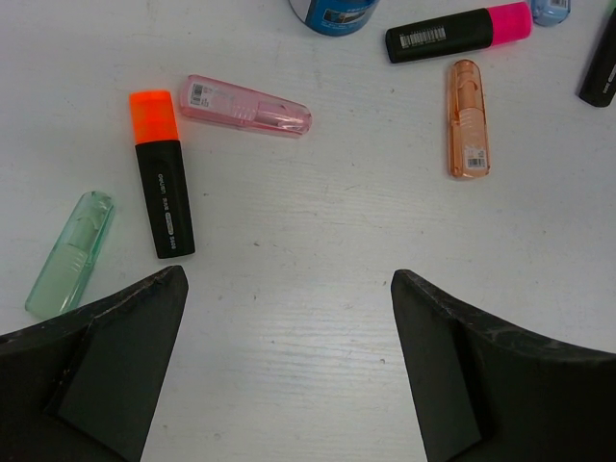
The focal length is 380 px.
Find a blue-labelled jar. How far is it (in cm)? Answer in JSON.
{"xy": [337, 18], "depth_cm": 24.2}
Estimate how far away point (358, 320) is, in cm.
26.6
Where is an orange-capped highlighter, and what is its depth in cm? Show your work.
Position in the image: (469, 149)
Opposite edges: (459, 61), (471, 178)
Apparent size = sqrt((471 - 459)**2 + (178 - 61)**2) = 118 px
Real size ~ 8.5 cm
Depth = focal length * real size / apparent size = 380 * 8.5 / 118 = 27.4 cm
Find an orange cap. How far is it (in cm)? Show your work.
Position in the image: (152, 115)
Opposite edges: (149, 90), (157, 141)
Apparent size = sqrt((157 - 149)**2 + (141 - 90)**2) = 52 px
Real size ~ 3.2 cm
Depth = focal length * real size / apparent size = 380 * 3.2 / 52 = 23.4 cm
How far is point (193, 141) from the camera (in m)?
0.251
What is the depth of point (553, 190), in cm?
28.7
